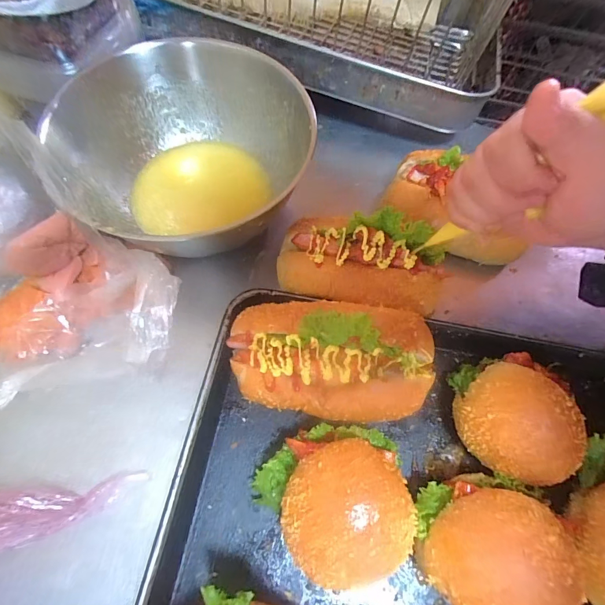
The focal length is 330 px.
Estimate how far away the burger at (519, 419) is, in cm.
25.4
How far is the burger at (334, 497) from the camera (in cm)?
22.8
